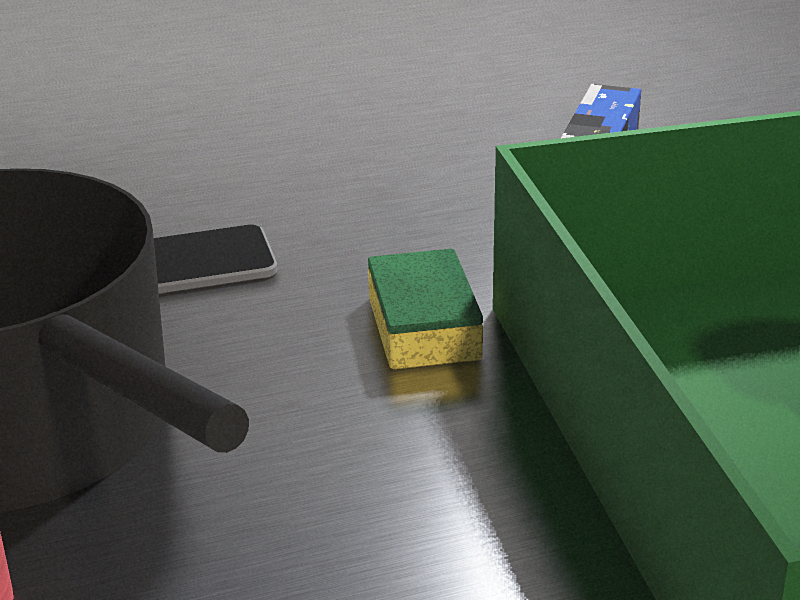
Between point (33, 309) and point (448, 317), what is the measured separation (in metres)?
0.276

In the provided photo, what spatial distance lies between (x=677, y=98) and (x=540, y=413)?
0.504 meters

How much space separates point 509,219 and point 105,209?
9.84 inches

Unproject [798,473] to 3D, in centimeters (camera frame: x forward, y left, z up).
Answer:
(77.4, -22.1, -9.6)

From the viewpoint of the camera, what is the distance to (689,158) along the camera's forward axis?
2.968 ft

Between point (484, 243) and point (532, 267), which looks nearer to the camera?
point (532, 267)

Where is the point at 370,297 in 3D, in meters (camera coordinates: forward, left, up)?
(0.940, 0.020, 0.002)

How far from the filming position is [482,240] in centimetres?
102.0

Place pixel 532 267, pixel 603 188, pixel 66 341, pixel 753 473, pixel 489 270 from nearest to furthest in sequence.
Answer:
1. pixel 66 341
2. pixel 753 473
3. pixel 532 267
4. pixel 603 188
5. pixel 489 270

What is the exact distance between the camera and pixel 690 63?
4.305ft

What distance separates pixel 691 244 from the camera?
3.082 feet

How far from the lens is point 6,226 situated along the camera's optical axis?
88.6 cm

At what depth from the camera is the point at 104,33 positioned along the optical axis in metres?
1.411

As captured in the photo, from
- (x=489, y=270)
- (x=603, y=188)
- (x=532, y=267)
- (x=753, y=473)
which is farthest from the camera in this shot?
(x=489, y=270)

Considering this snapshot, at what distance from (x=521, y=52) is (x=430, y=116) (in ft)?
0.576

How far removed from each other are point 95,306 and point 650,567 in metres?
0.317

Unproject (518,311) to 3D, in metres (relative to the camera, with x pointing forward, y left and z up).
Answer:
(0.874, -0.074, -0.007)

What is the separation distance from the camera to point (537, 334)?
83.9cm

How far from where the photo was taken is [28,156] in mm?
1160

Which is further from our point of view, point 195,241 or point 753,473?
point 195,241

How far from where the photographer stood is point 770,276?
962 millimetres

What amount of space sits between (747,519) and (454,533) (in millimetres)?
206
